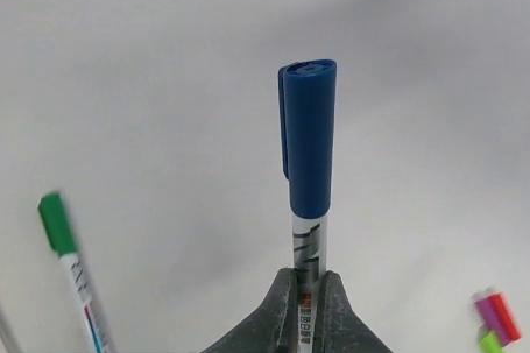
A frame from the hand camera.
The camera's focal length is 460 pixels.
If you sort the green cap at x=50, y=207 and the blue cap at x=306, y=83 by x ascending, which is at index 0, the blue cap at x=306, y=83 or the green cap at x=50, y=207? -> the green cap
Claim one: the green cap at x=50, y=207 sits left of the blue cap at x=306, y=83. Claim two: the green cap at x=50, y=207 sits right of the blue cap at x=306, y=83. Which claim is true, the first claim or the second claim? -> the first claim
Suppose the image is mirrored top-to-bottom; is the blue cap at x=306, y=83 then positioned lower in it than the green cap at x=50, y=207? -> yes
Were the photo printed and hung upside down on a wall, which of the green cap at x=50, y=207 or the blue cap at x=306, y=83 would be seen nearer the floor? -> the blue cap
